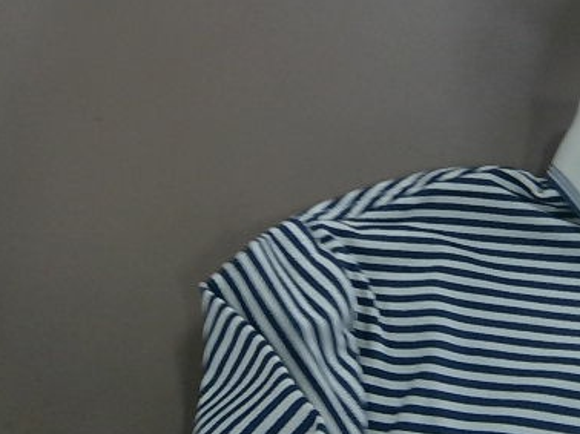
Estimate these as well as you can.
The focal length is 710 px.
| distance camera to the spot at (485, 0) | 0.355 m |
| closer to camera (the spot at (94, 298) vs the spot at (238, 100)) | The spot at (94, 298) |
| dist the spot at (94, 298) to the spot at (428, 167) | 0.150 m |
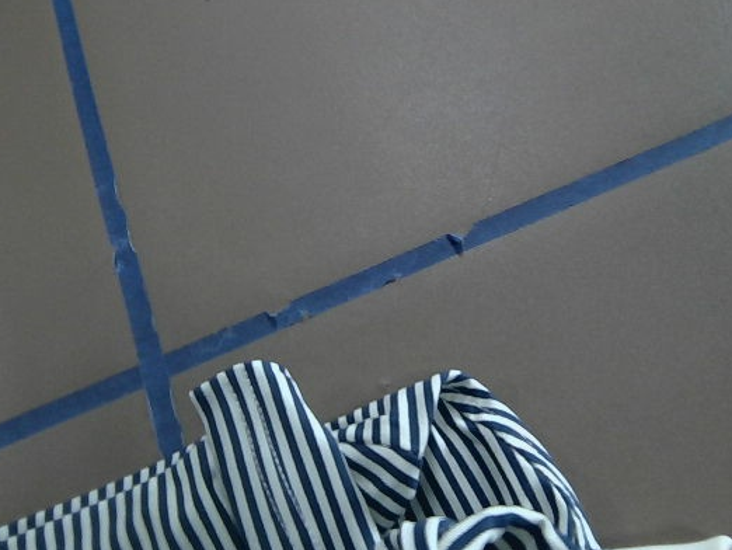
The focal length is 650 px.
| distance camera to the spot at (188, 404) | 0.245 m |
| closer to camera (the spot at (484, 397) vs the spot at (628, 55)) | The spot at (484, 397) |
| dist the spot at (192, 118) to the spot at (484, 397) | 0.186 m |
